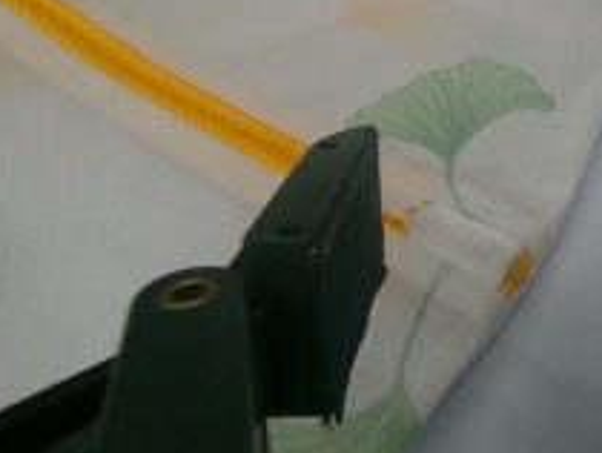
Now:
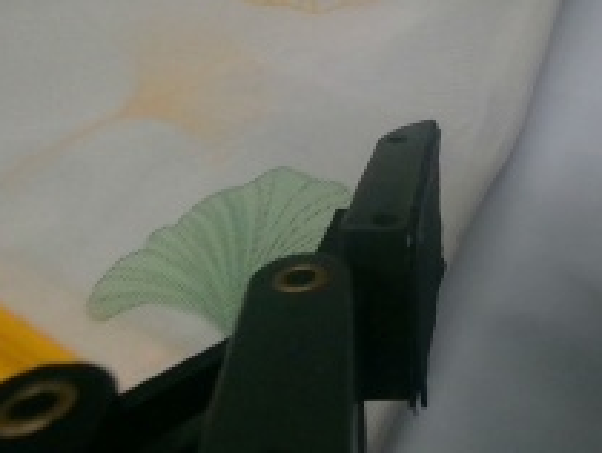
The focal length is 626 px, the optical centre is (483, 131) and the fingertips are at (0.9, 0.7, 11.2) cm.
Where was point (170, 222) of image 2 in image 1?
[394, 89]
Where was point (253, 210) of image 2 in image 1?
[458, 85]
